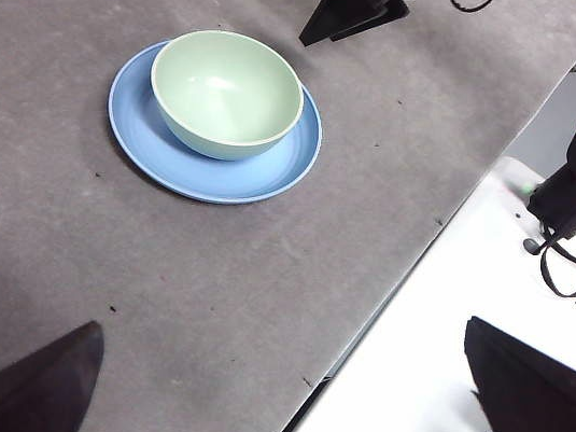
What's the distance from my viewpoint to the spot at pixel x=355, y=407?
about 38.2 cm
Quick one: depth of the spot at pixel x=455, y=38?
about 67.2 cm
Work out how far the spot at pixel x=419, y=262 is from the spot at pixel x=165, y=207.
about 24.3 cm
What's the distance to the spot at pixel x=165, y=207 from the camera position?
about 42.3 cm
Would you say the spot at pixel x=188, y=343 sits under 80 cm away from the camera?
yes
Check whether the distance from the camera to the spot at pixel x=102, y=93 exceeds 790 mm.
no
